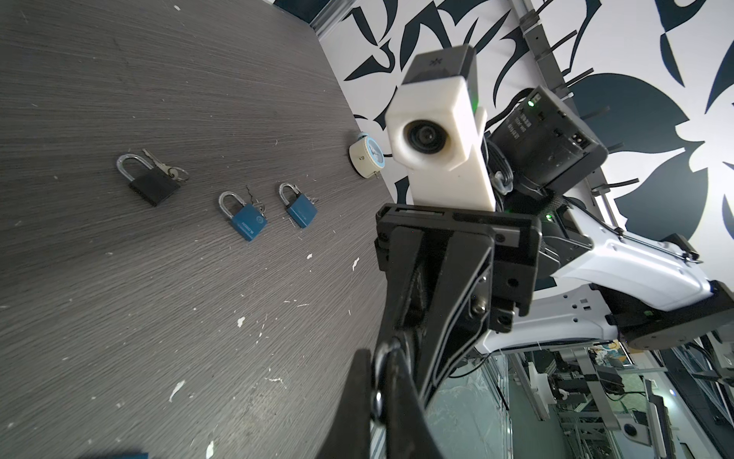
Does going left move the gripper toward the black padlock @ [154, 185]? Answer yes or no.

Yes

i want the blue padlock @ [248, 220] where the black padlock @ [154, 185] is. how far left/right, up/down and forward/back in camera terms?

Left: 6.3 cm; up: 3.4 cm; back: 6.8 cm

